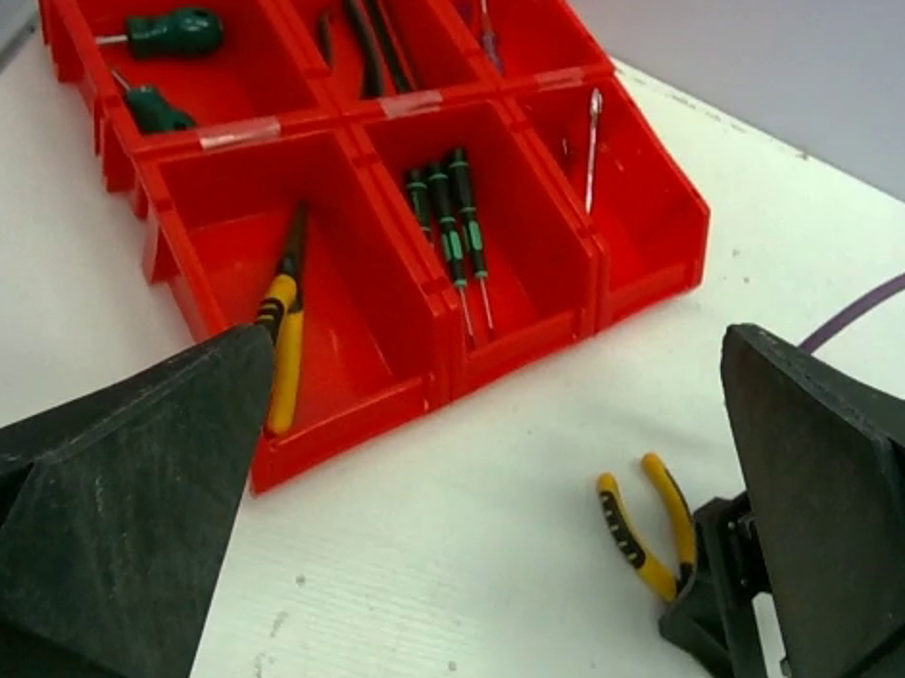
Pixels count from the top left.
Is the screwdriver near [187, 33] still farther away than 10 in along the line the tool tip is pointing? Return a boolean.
true
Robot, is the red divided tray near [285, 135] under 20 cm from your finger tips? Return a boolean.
false
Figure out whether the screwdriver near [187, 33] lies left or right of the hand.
left
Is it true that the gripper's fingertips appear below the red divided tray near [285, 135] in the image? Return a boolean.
true
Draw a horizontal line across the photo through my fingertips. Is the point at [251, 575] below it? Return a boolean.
true
